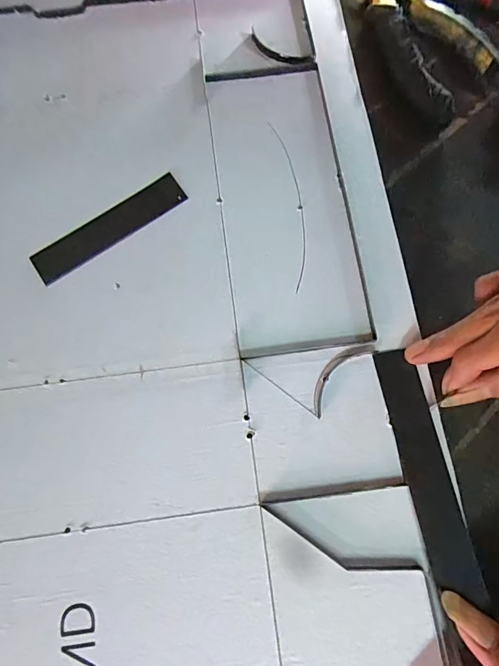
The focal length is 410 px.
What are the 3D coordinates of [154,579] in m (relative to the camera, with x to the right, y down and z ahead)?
(-0.050, 0.129, 0.215)

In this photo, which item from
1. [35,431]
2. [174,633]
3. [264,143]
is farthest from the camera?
[264,143]

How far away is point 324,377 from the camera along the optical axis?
23.9 cm

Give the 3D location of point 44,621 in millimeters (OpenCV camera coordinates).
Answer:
(-104, 147, 209)

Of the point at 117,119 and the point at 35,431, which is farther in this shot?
the point at 117,119

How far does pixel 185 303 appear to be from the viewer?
25.1cm

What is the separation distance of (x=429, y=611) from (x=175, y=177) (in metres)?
0.287

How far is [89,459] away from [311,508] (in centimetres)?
12.5

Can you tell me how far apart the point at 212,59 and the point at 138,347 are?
0.214 meters

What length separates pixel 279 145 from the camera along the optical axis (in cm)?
28.0

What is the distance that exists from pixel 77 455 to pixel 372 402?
0.558 feet

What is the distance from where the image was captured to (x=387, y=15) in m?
0.309

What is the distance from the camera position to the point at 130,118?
0.950ft

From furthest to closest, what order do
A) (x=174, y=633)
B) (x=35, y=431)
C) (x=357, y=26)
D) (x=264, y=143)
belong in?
1. (x=357, y=26)
2. (x=264, y=143)
3. (x=35, y=431)
4. (x=174, y=633)

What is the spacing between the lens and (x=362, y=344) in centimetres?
24.2

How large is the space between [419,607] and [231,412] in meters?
0.137

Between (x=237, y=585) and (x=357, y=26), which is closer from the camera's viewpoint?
(x=237, y=585)

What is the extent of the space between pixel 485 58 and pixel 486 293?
0.664 feet

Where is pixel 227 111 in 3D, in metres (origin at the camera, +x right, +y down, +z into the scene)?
(-0.015, -0.153, 0.285)

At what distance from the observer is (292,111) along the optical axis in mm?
286

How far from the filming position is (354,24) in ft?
1.023

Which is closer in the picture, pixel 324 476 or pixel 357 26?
pixel 324 476

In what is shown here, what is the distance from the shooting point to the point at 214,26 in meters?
0.304
